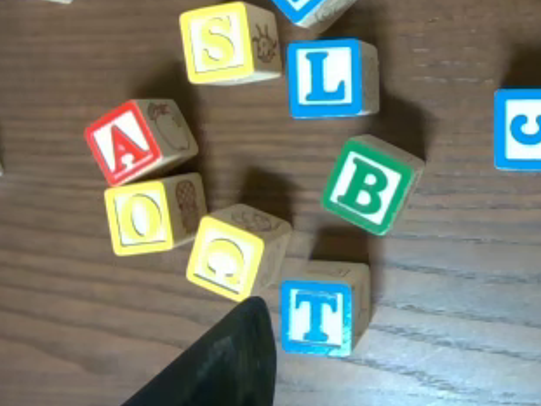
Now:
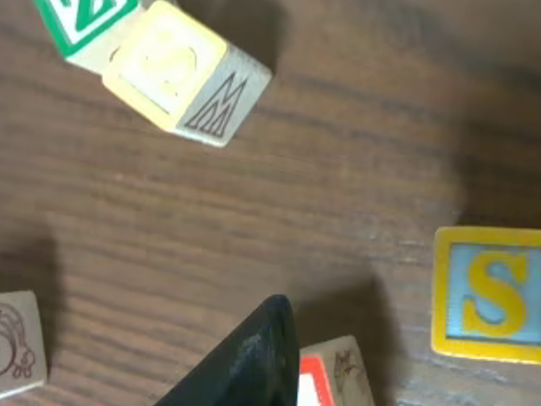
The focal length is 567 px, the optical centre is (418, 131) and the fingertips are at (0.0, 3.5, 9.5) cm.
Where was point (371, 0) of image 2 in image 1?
out of view
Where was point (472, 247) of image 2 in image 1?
[199, 20]
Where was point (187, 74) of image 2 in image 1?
out of view
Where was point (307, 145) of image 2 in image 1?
out of view
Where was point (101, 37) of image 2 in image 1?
out of view
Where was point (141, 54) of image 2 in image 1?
out of view
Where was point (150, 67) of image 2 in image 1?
out of view
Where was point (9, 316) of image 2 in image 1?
out of view
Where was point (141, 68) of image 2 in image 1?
out of view
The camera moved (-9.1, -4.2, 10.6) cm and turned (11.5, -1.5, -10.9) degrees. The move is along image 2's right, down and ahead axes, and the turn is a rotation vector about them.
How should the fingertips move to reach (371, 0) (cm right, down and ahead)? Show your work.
In image 1: out of view, so can't triangulate
Depth by eye ≈ 18.6 cm
Right of the camera = (x - centre x) · depth / focal length = (371 - 418) · 18.6 / 567 = -1.5 cm
Down from the camera = (y - centre y) · depth / focal length = (0 - 131) · 18.6 / 567 = -4.3 cm
From the fingertips = (right, down, depth) - fingertips = (-1.5, -4.3, 18.6) - (0.0, 3.5, 9.5) = (-1.5, -7.8, 9.1) cm
Would closing now pinch that exact spot? no
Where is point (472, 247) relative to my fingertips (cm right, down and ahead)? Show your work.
In image 1: (199, 20)
Lens distortion: small
Without the rotation = (199, 20) rotated by (-11.5, 1.5, 10.9) degrees = (235, 99)
Shift in x = 235 - 472 = -237 px
Pixels from centre = 235 - 418 = -183 px
Depth = (focal length · move right - pixels from centre · move ahead) / shift = (567 · (-9.1) - (-183) · 10.6) / (-237) = (-5159.7 - (-1939.8)) / (-237) = -3219.9 / (-237) = 13.6 cm
Right of the camera = (x - centre x) · depth / focal length = (472 - 418) · 13.6 / 567 = 1.3 cm
Down from the camera = (y - centre y) · depth / focal length = (247 - 131) · 13.6 / 567 = 2.8 cm
From the fingertips = (right, down, depth) - fingertips = (1.3, 2.8, 13.6) - (0.0, 3.5, 9.5) = (1.3, -0.7, 4.1) cm
Would closing now pinch that exact spot? no
